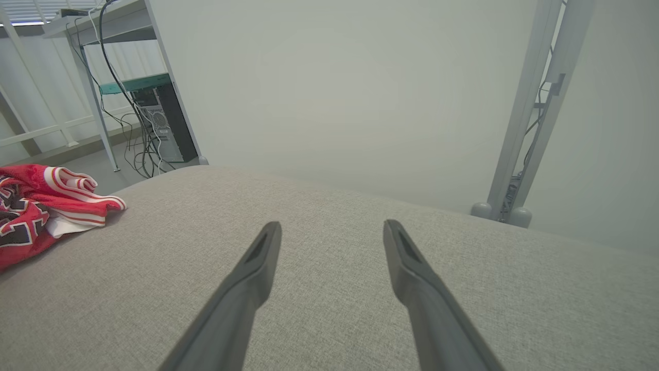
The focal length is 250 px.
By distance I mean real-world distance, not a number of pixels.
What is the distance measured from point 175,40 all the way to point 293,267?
2.842ft

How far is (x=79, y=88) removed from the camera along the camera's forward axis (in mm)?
2069

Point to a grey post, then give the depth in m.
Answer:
[530, 107], 0.443 m

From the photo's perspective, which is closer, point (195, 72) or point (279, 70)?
point (279, 70)

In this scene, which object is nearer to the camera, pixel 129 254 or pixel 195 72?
pixel 129 254

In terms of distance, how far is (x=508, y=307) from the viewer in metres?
0.195

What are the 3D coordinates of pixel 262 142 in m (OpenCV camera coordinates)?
(-0.206, -0.196, 0.797)

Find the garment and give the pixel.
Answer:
(36, 206)

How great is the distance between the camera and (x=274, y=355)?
6.93 inches

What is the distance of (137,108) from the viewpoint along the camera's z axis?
151.1 cm

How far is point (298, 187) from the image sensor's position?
1.412 feet

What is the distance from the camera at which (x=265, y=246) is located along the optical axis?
90 mm

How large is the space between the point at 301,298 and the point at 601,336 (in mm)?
221

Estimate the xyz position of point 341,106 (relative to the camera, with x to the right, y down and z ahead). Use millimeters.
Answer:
(31, -237, 610)

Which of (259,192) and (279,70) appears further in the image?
(279,70)

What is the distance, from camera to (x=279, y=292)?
0.222 metres

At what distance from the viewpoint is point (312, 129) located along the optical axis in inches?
26.83

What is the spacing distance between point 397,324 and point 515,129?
471mm

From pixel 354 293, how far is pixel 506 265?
0.489 feet
